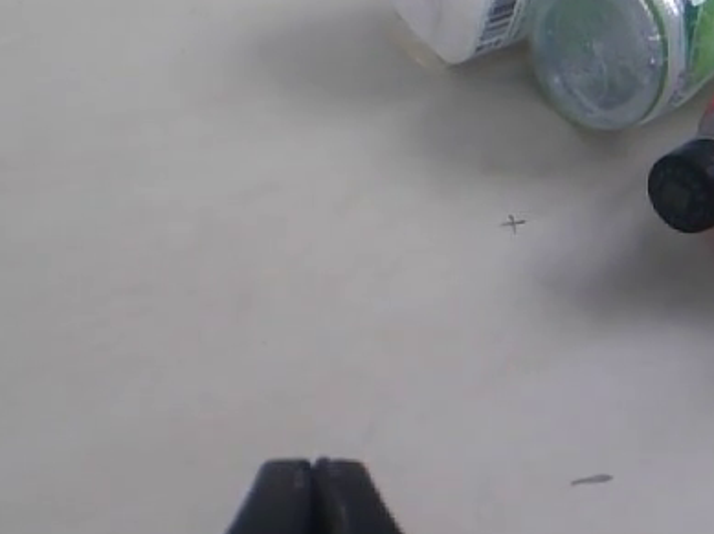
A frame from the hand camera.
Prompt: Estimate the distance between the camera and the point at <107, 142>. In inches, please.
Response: About 13.9 in.

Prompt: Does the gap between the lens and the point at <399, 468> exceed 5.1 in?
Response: Yes.

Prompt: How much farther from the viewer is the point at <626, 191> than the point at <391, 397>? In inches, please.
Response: About 2.8 in.

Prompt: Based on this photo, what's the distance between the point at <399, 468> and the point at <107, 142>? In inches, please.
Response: About 6.8 in.

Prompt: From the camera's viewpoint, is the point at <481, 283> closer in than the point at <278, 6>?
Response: Yes.

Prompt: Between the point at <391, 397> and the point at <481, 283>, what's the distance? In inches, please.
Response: About 2.4 in.

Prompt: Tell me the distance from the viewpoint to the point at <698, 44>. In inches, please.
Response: About 13.6 in.

